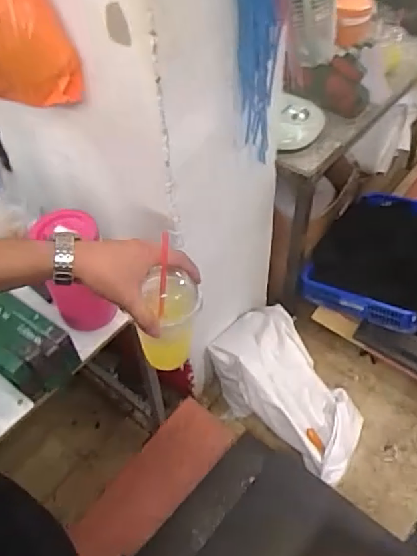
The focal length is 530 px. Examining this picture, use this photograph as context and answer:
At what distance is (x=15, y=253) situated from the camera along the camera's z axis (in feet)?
1.83

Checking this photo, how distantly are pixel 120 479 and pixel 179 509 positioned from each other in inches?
9.31

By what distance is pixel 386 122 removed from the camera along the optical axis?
1956 millimetres

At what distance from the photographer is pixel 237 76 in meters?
1.26

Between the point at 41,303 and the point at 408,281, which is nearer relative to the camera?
the point at 41,303

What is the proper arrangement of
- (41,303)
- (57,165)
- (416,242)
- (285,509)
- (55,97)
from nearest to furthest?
1. (55,97)
2. (41,303)
3. (57,165)
4. (285,509)
5. (416,242)

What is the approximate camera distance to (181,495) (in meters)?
1.62

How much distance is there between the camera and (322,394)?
1742 mm

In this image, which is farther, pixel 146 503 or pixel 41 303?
pixel 146 503

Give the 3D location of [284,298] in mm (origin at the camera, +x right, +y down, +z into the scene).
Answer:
(291, 78, 2034)

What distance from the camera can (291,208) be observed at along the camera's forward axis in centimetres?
180.9

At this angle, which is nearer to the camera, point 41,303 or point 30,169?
point 41,303

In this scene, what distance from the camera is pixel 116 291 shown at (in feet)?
1.93

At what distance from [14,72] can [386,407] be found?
157.8 cm

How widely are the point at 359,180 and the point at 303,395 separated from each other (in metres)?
0.88

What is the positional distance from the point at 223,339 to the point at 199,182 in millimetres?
579

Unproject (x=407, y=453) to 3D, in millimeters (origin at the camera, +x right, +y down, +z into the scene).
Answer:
(657, 580, 1780)

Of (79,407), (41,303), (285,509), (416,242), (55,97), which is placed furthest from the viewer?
(416,242)

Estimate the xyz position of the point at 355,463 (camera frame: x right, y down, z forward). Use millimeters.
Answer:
(485, 613, 1773)

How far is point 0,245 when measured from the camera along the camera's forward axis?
0.56m

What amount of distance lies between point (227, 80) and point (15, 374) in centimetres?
81.4

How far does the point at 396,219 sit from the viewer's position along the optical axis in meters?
2.22

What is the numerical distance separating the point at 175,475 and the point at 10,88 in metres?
1.22
